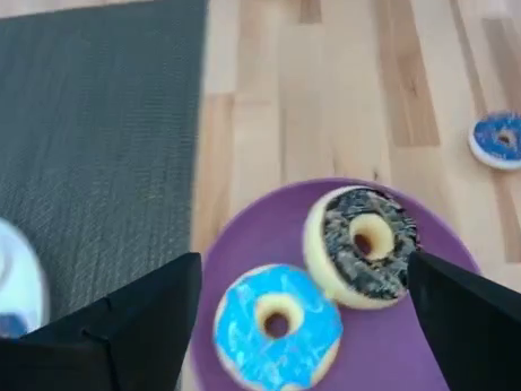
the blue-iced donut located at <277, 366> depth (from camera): 22.0cm
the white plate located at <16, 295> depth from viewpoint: 28.5cm
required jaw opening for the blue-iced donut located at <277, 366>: 7.5cm
